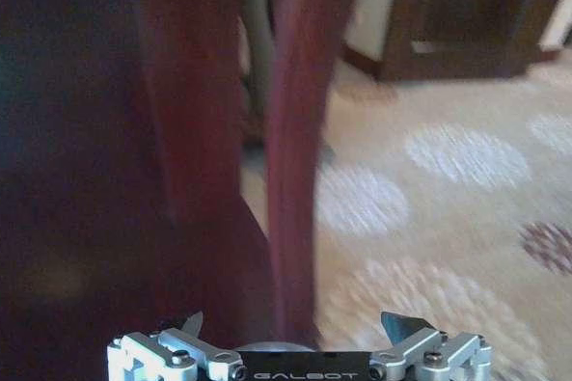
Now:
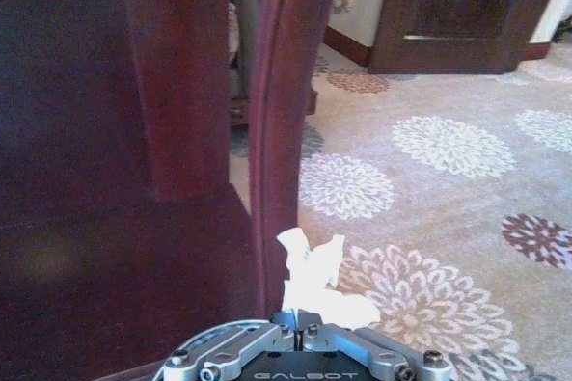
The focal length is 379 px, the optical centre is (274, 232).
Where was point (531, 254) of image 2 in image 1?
[553, 265]
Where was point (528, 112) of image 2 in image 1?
[540, 117]
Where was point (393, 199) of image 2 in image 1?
[407, 212]
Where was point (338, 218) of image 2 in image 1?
[353, 234]
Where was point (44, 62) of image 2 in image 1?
[56, 82]
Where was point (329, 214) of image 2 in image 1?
[344, 230]
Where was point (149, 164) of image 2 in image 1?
[161, 181]
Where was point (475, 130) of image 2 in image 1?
[487, 138]
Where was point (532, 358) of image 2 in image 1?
[561, 376]
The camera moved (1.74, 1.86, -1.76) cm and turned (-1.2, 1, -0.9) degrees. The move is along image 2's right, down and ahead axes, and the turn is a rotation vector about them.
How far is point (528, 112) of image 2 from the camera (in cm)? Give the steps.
In image 1: (540, 117)
Lens distortion: small
With the camera's turn undone = (540, 117) rotated by (1.2, -1, 0.9) degrees = (534, 114)
Parallax in x = 534 - 528 = 6 px, too small to triangulate
Estimated depth ≈ 167.6 cm
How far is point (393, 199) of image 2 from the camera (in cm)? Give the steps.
In image 1: (407, 212)
Lens distortion: small
With the camera's turn undone = (407, 212) rotated by (1.2, -1, 0.9) degrees = (400, 206)
Parallax in x = 400 - 393 = 7 px, too small to triangulate
Estimated depth ≈ 110.7 cm
